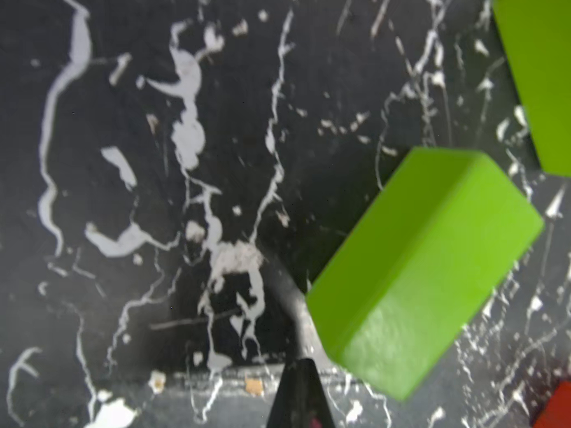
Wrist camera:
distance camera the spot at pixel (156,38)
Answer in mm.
Roughly 71 mm.

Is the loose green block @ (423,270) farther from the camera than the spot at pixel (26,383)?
Nope

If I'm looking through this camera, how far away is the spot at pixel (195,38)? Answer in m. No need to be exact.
0.07 m, roughly.

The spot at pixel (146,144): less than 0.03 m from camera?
Nope

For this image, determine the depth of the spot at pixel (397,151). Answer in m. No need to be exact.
The spot at pixel (397,151) sits about 0.09 m away.

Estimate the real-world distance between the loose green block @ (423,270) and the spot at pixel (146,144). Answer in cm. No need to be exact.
I get 8 cm.

